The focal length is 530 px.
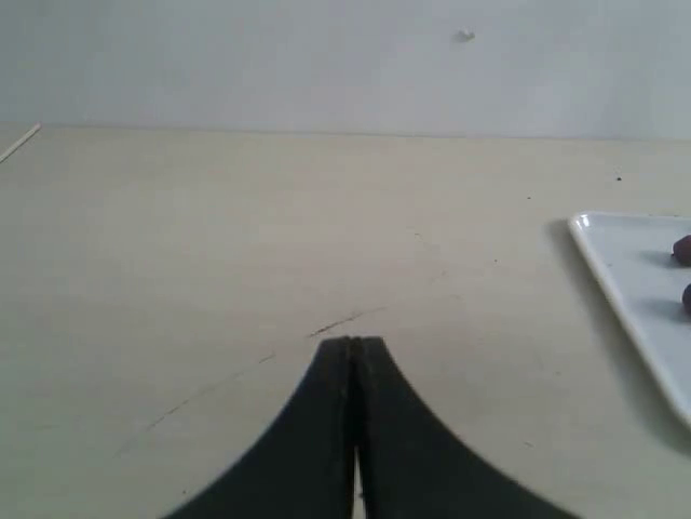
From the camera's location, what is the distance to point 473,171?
23.91 inches

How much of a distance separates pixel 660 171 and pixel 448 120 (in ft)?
0.82

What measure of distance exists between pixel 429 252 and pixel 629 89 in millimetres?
386

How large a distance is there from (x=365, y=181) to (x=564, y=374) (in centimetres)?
29.9

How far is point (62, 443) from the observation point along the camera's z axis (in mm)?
304

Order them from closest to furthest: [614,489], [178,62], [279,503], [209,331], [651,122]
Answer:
[279,503], [614,489], [209,331], [178,62], [651,122]

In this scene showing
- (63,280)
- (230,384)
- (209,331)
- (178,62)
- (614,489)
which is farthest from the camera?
(178,62)

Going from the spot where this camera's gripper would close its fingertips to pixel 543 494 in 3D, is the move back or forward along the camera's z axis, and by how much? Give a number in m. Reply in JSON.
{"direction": "forward", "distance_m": 0.166}

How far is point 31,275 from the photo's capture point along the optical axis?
429 mm

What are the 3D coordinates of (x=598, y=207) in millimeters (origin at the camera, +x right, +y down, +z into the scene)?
(260, -29, 546)

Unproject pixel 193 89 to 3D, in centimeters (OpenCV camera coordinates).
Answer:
(-18.2, -17.7, 64.9)

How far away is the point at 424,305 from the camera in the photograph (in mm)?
411

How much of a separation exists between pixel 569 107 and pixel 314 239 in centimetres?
39.7

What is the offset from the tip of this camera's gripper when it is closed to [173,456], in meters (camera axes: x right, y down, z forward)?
(-0.097, 0.092, 0.179)

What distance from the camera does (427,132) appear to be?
68.8 centimetres

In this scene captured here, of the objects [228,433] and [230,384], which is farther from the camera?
[230,384]

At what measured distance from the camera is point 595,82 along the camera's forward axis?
652 mm

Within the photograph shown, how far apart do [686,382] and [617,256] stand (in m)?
0.14

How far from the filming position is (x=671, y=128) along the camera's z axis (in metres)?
0.69

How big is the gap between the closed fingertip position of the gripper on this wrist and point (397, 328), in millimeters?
275

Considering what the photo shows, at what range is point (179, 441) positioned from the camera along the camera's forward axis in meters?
0.31

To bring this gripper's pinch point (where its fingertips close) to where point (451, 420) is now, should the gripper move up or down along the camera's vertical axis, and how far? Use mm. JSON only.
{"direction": "down", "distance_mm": 80}

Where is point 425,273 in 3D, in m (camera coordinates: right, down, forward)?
(0.069, 0.032, 0.446)

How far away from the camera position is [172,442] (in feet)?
1.00

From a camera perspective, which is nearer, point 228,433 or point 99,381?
point 228,433

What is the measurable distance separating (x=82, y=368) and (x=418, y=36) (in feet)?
1.60
